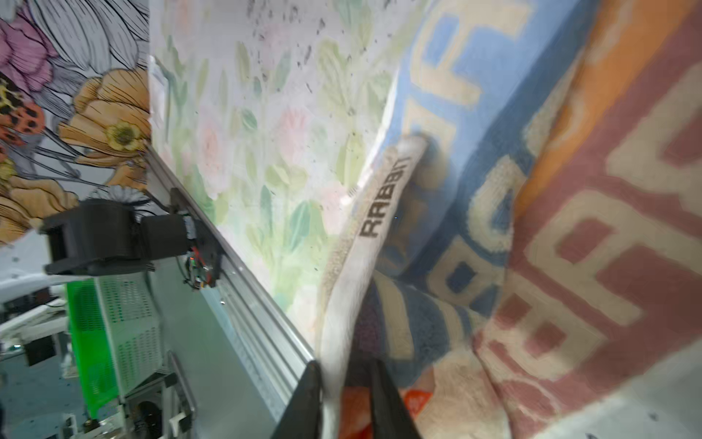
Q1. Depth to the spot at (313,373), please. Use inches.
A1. 3.2

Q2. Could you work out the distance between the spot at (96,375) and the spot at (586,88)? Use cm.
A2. 87.9

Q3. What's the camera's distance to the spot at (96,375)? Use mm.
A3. 557

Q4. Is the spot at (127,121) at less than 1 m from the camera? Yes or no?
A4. Yes.

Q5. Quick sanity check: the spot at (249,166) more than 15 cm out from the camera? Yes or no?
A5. Yes.

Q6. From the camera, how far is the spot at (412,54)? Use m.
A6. 0.117

